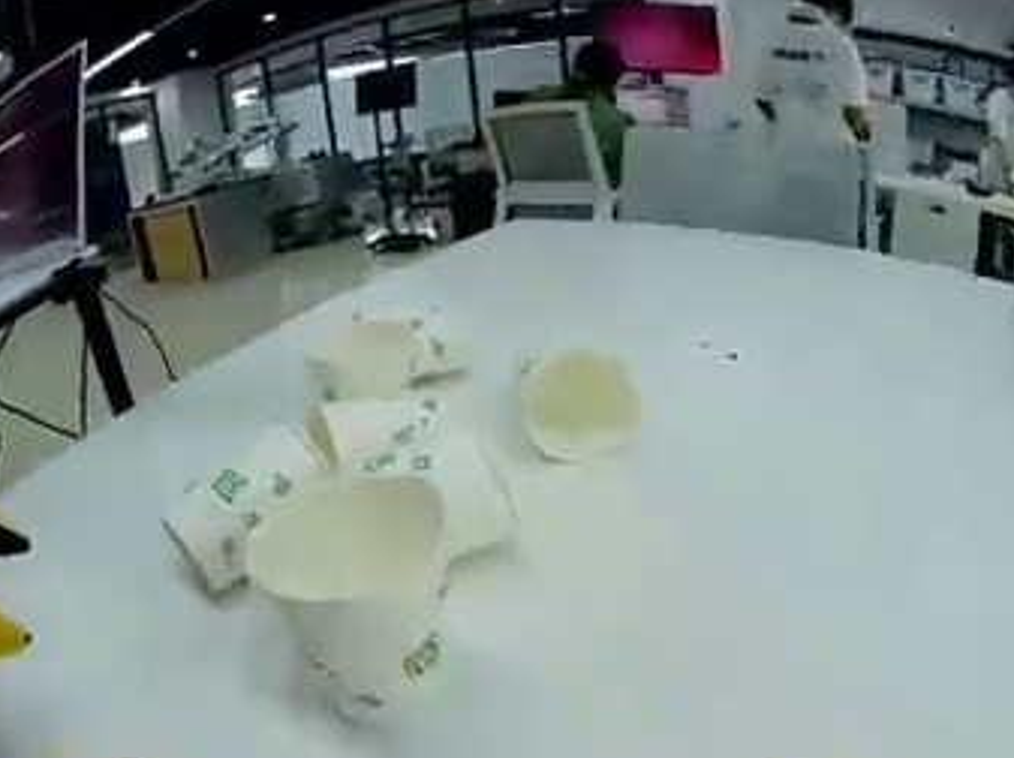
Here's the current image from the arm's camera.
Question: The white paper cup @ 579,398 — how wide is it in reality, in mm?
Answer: around 76 mm

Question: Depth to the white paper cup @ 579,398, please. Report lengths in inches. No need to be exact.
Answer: around 15 in

